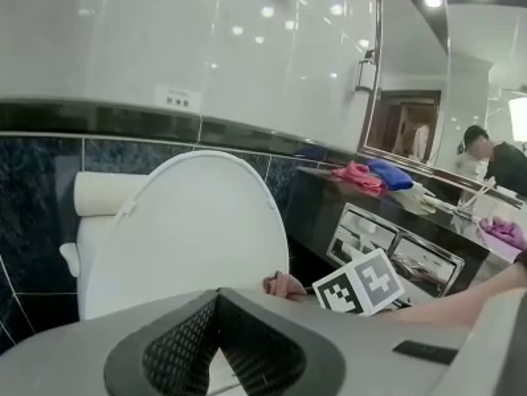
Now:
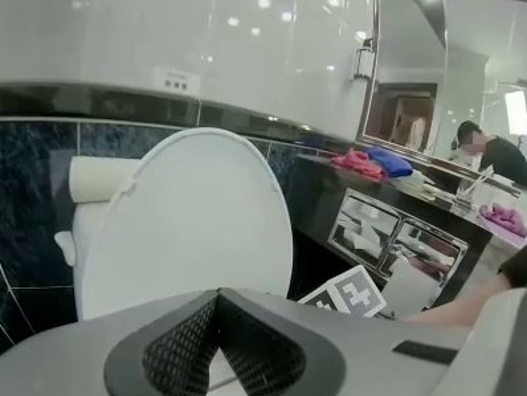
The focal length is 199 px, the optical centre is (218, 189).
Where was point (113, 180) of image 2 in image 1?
[116, 196]
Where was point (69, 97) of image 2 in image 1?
[74, 113]
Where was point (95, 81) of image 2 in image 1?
[99, 98]
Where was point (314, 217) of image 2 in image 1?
[313, 230]
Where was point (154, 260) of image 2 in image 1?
[154, 275]
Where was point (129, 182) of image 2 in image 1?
[130, 204]
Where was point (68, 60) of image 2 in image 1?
[72, 77]
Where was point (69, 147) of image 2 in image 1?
[74, 162]
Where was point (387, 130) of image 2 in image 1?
[391, 137]
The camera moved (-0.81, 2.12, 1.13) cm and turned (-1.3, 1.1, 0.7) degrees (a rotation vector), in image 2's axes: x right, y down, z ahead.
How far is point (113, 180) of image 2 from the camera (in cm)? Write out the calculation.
Match in image 1: (116, 196)
Lens distortion: too large to triangulate
Depth by eye ≈ 32.6 cm
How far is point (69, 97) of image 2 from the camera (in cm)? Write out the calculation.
Match in image 1: (74, 113)
Lens distortion: too large to triangulate
Depth by eye ≈ 29.1 cm
